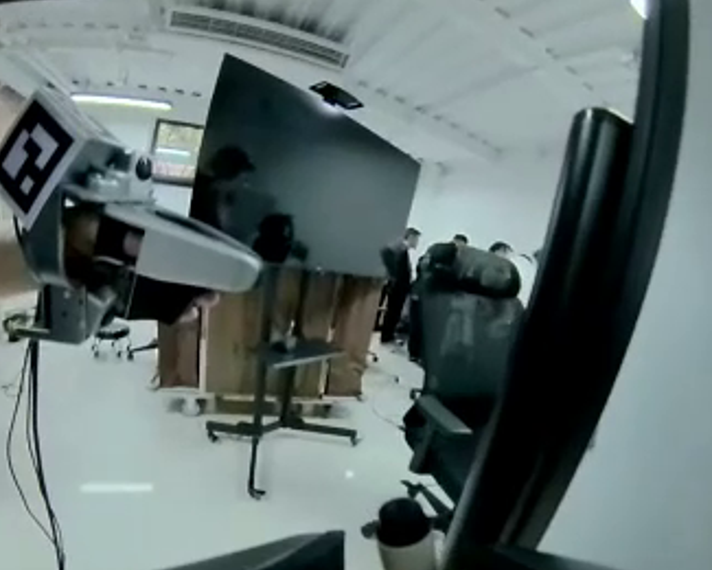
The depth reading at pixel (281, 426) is 1.92 meters.
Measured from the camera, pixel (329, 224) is 1.61 meters away.
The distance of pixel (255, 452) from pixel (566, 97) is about 3.36 meters.
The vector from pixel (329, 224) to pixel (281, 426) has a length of 1.23 meters.
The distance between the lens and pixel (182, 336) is 1.88 meters.
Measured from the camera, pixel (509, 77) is 2.67 meters away.
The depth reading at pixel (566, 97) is 2.31 meters.
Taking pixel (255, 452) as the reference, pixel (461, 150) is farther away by 2.64 meters.
